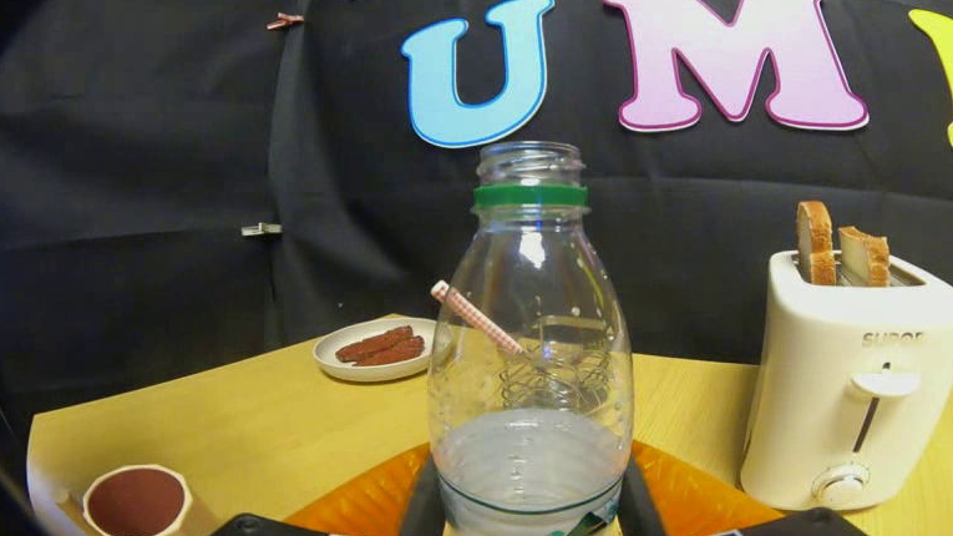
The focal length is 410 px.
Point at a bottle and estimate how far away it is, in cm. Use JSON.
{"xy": [531, 409], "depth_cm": 9.2}
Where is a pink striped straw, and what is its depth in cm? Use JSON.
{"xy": [454, 301], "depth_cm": 10.1}
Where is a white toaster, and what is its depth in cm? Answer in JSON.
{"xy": [863, 344], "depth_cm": 14.2}
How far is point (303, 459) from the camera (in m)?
0.282
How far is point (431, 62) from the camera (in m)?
0.669
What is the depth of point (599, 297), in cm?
10.1
